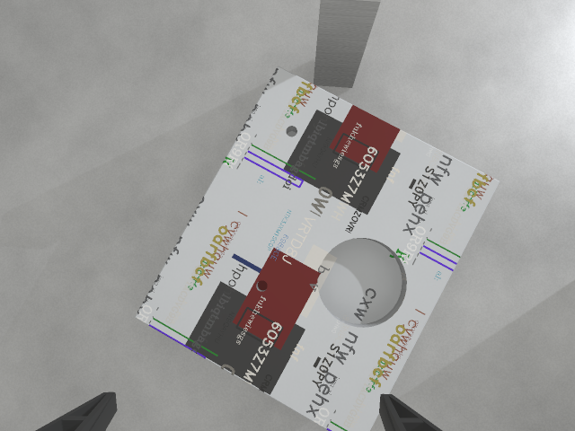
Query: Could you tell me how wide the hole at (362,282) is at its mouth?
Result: 1.3in
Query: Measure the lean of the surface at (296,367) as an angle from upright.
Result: 90°
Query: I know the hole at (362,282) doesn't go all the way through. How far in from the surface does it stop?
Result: 0.3in
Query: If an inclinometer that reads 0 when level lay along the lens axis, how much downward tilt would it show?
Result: 85°
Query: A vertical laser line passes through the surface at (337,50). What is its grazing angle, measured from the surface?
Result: 0°
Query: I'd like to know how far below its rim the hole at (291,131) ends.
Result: 0.3in
